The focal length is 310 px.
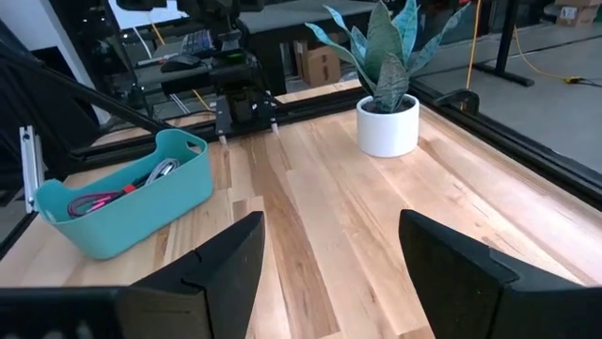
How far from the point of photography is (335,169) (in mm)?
480

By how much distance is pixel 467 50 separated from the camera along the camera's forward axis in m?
3.323

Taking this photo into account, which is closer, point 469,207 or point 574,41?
point 469,207

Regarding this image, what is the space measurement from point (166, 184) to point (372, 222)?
0.261 m

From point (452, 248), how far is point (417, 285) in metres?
0.024

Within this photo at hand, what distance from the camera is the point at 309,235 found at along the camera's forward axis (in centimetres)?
36.7

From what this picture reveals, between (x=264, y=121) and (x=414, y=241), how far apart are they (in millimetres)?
549

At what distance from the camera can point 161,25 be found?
2574mm

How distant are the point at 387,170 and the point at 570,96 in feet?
9.174

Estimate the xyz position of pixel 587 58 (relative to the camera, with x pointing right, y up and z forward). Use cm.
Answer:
(271.7, 107.0, 293.8)

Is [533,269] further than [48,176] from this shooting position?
No

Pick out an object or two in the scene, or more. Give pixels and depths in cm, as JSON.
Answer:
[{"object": "tray wall", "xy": [132, 212], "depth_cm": 36.2}]

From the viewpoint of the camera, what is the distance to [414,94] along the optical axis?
658 millimetres

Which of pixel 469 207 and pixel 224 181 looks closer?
pixel 469 207

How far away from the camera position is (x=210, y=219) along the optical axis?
41.7 centimetres

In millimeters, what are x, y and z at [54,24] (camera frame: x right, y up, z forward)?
(-2213, 1259, 2640)

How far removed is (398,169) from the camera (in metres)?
0.457

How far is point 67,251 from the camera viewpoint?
400 millimetres
